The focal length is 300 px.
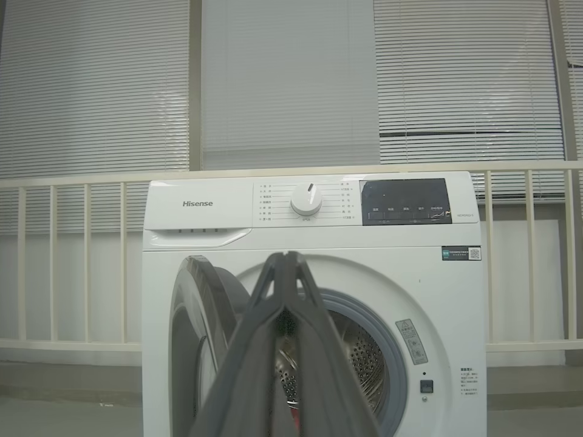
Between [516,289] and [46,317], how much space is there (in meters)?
2.250

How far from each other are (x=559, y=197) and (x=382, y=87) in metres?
0.985

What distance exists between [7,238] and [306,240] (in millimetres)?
1634

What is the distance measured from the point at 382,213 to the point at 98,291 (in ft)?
4.587

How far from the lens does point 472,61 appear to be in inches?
57.05

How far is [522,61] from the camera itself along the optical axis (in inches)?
56.70

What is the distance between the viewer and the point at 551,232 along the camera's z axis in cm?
141.5

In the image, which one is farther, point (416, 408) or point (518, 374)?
point (518, 374)

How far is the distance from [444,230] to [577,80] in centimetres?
162.0

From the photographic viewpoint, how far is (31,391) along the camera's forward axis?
1157 millimetres

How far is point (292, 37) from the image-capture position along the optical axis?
150.3 centimetres

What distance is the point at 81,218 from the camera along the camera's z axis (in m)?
1.363

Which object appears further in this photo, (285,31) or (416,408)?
(285,31)

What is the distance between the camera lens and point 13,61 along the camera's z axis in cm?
154.8

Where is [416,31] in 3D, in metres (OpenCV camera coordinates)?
(0.622, -0.928, 1.478)

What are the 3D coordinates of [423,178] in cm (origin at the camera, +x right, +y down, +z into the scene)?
(22.9, -6.9, 51.4)

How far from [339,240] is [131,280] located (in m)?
1.198

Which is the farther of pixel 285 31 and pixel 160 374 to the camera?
pixel 285 31

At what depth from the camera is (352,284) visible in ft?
1.664

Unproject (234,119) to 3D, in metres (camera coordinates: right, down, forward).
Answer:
(-0.278, -0.487, 1.474)

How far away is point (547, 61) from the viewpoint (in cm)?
143.6
